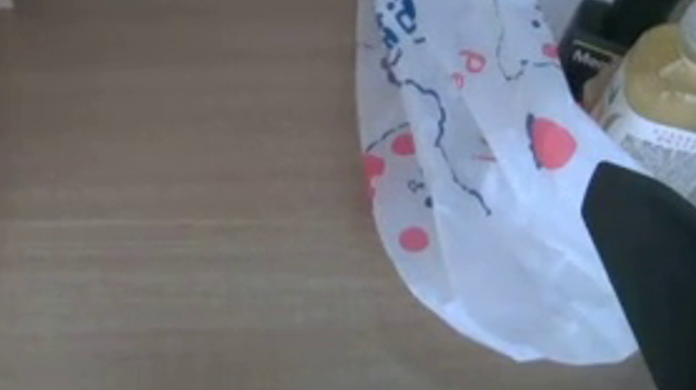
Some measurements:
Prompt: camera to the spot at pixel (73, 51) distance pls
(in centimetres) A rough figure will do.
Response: Approximately 58 centimetres.

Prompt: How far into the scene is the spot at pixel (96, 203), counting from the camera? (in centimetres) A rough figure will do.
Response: Approximately 51 centimetres.

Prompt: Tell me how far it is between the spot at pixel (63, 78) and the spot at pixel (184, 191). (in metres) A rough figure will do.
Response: Approximately 0.13 metres.

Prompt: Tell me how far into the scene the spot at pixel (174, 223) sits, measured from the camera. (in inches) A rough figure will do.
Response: Approximately 20 inches.

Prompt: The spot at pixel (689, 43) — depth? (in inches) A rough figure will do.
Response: Approximately 17 inches.

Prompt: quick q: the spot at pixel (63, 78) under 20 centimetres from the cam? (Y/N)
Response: N.

